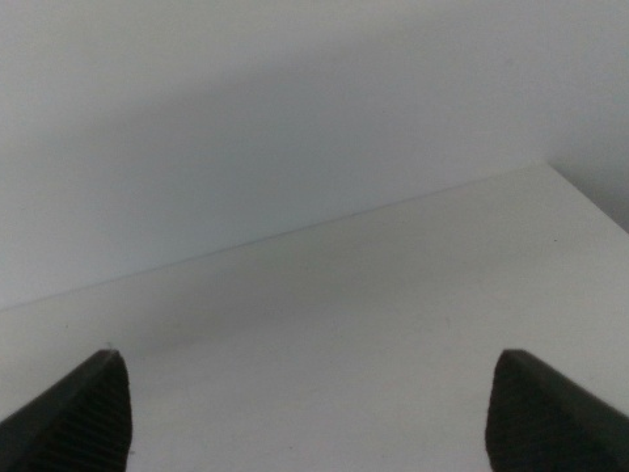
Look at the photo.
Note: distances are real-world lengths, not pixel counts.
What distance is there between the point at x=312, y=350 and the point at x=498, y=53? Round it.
33 cm

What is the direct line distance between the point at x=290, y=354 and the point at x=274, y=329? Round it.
4 cm

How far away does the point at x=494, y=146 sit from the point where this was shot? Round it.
62 cm

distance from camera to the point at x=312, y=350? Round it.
46 cm

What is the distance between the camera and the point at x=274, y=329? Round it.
50 cm

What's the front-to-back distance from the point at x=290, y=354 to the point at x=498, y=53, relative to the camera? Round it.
11 cm

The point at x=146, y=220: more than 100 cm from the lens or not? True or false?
false

